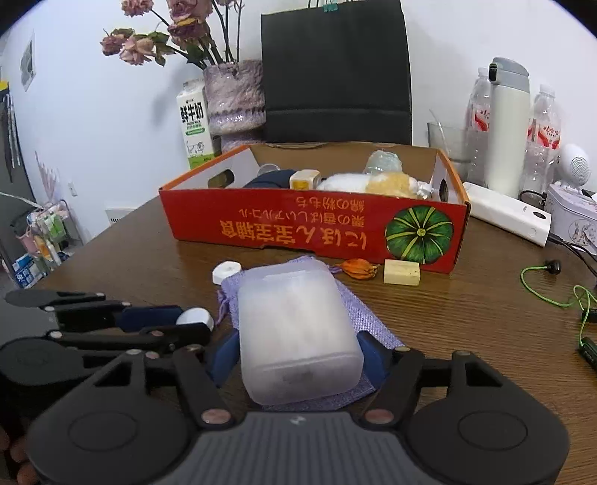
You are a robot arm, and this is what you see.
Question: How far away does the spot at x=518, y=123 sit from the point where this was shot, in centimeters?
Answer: approx. 25.4 cm

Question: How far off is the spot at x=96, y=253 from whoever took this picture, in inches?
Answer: approx. 13.6 in

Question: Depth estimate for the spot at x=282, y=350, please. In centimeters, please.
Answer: approx. 11.8 cm

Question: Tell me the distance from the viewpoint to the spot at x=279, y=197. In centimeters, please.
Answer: approx. 24.3 cm

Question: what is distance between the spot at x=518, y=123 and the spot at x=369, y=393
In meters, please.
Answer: approx. 0.394 m

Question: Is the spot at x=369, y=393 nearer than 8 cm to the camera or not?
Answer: no

